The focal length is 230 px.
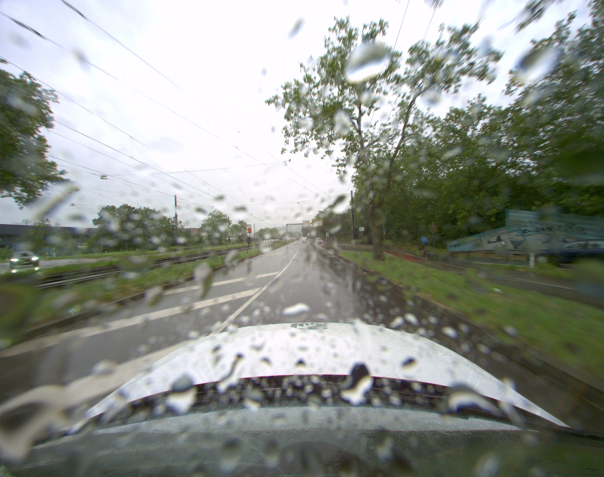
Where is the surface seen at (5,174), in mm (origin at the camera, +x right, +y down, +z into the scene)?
(-23975, -4962, 18013)

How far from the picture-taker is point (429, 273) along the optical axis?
8609mm

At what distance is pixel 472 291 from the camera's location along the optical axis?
19.3ft

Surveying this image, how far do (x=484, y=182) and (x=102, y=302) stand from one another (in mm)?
30771

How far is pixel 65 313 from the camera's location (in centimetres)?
429

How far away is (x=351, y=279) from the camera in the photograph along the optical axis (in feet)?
26.6

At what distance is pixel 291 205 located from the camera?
7358cm

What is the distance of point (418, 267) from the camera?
35.1 ft

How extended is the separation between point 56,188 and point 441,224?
131ft

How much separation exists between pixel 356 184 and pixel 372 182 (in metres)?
1.48

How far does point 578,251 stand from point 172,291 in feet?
61.6

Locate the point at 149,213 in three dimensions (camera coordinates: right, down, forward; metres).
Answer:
(-43.33, -6.39, 62.38)

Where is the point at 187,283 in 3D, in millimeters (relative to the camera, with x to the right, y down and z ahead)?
(-4224, 1624, 8060)

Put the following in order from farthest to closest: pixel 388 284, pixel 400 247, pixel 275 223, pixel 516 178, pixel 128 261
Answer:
pixel 275 223, pixel 400 247, pixel 516 178, pixel 128 261, pixel 388 284

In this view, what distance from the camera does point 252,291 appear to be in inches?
263

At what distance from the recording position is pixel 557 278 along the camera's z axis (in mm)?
8123

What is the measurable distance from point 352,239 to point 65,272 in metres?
46.4

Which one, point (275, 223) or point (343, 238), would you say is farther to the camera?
point (275, 223)

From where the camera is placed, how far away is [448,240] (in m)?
26.7

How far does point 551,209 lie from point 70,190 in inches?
1555

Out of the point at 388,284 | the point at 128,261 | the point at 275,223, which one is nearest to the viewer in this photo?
the point at 388,284

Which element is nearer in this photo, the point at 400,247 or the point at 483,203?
the point at 483,203

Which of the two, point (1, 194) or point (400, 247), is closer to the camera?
point (1, 194)
